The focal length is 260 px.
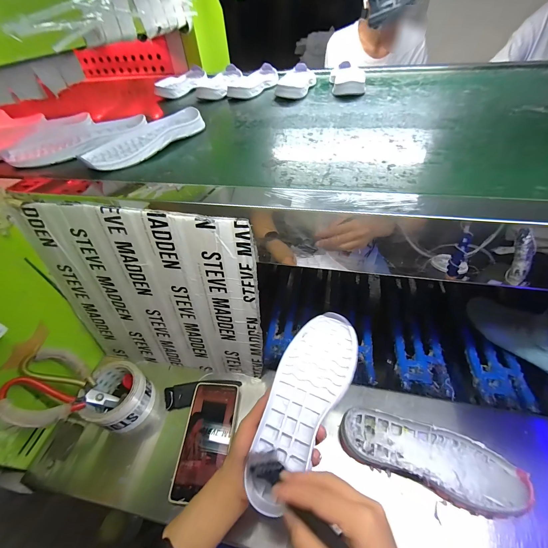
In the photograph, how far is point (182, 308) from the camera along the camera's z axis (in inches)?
16.15

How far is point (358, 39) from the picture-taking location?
109.4 centimetres

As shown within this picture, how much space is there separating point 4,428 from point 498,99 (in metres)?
1.014

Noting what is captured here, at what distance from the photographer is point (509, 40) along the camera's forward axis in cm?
107.8

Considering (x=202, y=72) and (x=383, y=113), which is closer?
(x=383, y=113)

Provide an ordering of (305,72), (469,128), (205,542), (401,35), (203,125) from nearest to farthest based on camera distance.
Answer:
(205,542) < (469,128) < (203,125) < (305,72) < (401,35)

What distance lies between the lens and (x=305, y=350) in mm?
362

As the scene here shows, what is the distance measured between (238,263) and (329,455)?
342 millimetres

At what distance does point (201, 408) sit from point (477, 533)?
42.0 centimetres

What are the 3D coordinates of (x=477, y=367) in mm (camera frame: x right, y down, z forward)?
(411, 188, 526)

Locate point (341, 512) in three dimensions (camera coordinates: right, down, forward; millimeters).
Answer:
(57, 201, 220)

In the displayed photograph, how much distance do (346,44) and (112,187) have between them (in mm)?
1174

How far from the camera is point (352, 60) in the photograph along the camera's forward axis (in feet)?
3.767

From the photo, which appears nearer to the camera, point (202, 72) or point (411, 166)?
point (411, 166)

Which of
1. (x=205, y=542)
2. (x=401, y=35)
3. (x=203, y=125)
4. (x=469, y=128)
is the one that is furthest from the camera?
(x=401, y=35)

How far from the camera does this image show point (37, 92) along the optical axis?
1.361 feet

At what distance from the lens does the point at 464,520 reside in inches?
13.84

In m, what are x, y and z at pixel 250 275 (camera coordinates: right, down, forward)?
(-0.031, 0.002, 0.340)

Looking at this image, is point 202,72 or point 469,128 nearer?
point 469,128

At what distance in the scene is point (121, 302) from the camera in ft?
1.419

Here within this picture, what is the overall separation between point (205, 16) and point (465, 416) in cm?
123.9

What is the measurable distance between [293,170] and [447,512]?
513mm

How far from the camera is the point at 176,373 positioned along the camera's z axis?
20.52 inches
